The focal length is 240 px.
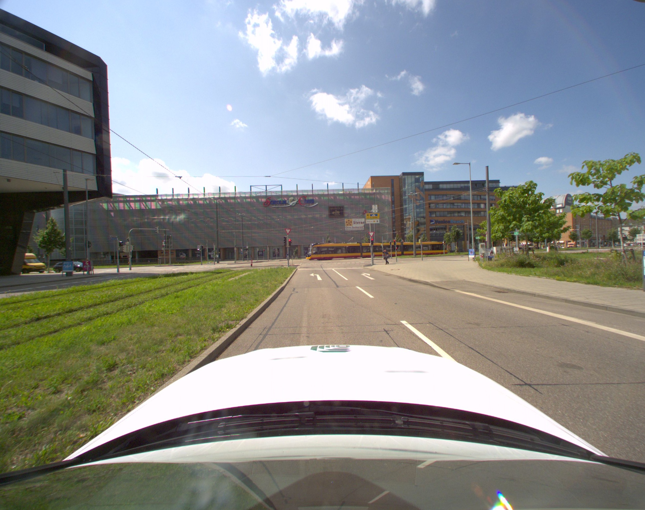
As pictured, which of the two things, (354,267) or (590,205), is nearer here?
(590,205)

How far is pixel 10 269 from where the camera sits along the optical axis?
24.3 metres

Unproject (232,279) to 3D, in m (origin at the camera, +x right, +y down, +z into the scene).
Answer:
(-5.88, 1.56, 15.06)

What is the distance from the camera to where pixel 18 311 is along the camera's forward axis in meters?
6.60

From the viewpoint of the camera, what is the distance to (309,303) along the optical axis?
7.41 m

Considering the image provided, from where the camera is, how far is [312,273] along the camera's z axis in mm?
18908

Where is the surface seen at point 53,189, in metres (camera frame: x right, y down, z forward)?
(-26.62, -6.12, 23.45)

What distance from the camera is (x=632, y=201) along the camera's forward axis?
34.1 feet

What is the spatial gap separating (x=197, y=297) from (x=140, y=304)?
164cm

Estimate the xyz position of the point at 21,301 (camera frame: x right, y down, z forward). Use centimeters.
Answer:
(-1124, 174, 887)

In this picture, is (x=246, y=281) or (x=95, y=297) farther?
(x=246, y=281)

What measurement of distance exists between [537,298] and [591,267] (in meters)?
4.94

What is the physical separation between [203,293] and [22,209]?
3090 centimetres

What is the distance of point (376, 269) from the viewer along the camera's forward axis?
70.8 feet

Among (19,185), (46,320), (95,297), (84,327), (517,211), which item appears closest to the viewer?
(84,327)

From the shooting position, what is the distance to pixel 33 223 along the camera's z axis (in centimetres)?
2507

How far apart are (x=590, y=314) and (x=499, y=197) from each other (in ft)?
48.4

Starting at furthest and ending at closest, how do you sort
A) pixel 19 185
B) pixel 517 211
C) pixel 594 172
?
pixel 19 185
pixel 517 211
pixel 594 172

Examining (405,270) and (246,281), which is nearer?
(246,281)

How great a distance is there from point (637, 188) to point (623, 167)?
109cm

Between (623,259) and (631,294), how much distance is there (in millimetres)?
5075

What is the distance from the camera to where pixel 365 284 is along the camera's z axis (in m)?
12.2

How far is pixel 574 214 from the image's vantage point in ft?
36.4
